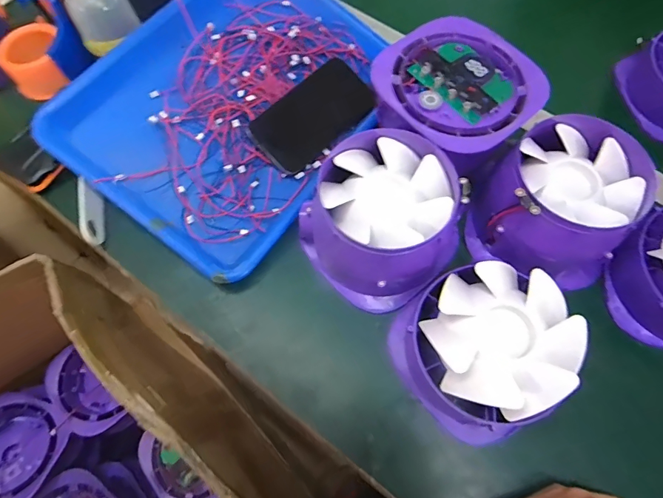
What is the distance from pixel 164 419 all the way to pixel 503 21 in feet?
3.261

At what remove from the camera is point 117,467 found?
65.9 cm

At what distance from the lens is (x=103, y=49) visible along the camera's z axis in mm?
457

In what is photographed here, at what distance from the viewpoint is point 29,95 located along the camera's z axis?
48.9 centimetres

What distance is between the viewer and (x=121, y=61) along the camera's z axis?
0.434 m

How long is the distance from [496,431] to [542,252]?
15.5 cm

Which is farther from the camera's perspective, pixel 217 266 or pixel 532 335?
pixel 217 266

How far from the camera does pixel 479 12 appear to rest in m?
0.930

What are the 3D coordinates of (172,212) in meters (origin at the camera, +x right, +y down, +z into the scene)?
(-0.157, -0.037, 0.413)

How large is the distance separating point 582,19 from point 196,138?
79.9cm

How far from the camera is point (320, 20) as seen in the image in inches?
19.21

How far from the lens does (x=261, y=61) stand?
18.22 inches

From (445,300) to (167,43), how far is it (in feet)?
1.293

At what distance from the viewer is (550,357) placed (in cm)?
31.1

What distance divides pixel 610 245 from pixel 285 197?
29.9 cm

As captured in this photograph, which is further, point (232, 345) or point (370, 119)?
point (370, 119)

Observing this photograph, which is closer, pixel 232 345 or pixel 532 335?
pixel 532 335

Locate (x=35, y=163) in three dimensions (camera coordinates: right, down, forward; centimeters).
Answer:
(-30.4, -8.7, 42.9)

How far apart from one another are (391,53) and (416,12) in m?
0.736

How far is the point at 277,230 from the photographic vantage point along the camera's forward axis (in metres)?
0.405

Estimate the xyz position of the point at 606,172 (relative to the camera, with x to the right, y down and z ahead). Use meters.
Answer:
(0.243, -0.068, 0.371)
